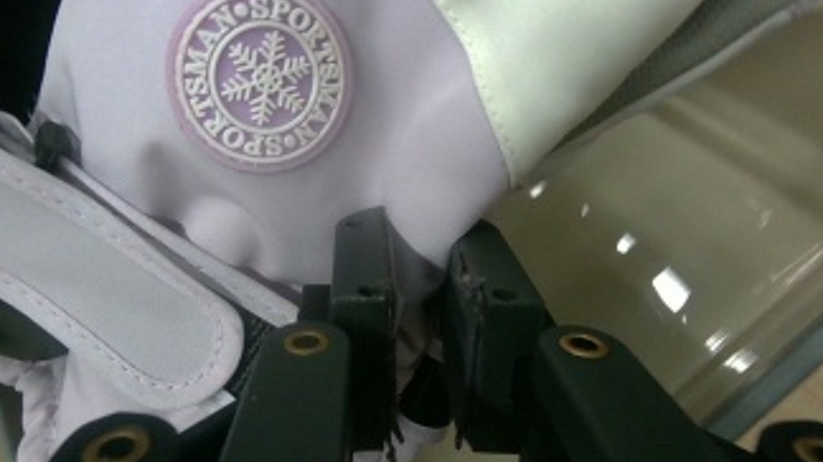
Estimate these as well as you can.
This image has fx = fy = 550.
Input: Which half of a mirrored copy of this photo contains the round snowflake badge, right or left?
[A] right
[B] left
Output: A
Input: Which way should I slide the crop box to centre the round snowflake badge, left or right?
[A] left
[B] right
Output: A
